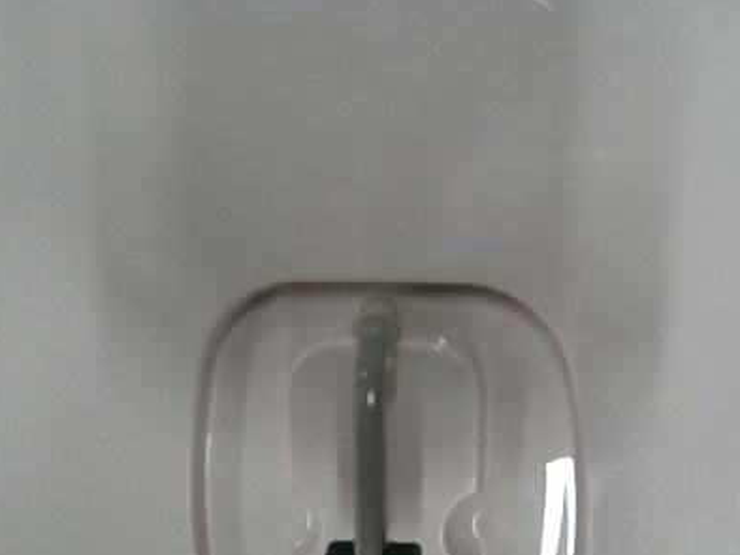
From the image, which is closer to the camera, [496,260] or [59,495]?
[496,260]

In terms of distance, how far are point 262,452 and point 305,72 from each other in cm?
9.4

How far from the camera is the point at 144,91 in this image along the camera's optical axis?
18.5 centimetres

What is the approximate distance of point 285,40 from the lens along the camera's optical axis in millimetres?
174

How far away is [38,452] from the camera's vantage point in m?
0.204

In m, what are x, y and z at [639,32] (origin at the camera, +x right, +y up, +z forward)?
(0.057, 0.052, 0.155)

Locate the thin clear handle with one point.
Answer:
(371, 422)

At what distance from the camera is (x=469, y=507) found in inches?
6.89

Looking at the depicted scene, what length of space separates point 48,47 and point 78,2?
0.045 ft

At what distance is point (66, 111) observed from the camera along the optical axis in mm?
191

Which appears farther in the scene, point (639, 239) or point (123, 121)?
point (123, 121)

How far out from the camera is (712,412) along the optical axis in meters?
0.159

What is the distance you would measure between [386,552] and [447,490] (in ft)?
0.093

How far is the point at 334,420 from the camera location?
0.592ft

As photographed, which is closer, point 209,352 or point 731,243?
point 731,243

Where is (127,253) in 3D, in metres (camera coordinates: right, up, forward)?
(-0.061, 0.006, 0.190)

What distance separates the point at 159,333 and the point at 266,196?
46 mm

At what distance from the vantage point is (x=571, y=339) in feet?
0.543
